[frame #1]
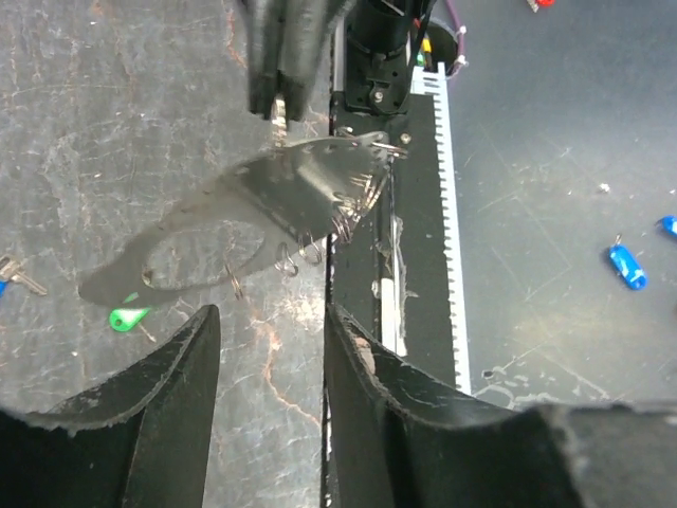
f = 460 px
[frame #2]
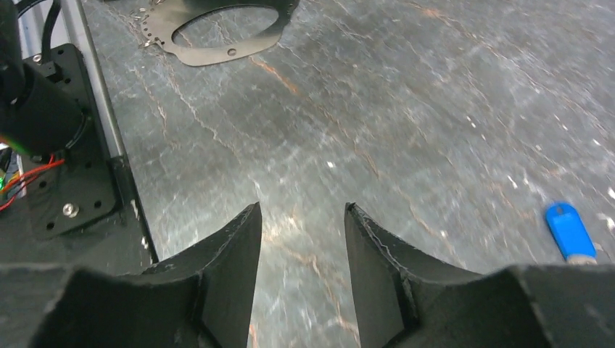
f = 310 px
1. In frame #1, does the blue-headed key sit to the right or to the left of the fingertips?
left
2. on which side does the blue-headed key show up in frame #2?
right
